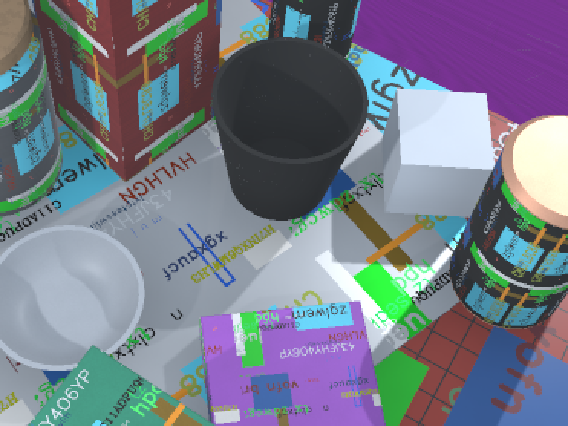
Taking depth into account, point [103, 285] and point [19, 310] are 1.9 inches apart.
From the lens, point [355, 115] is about 22.0 inches away.
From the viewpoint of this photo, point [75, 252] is 22.2 inches away.
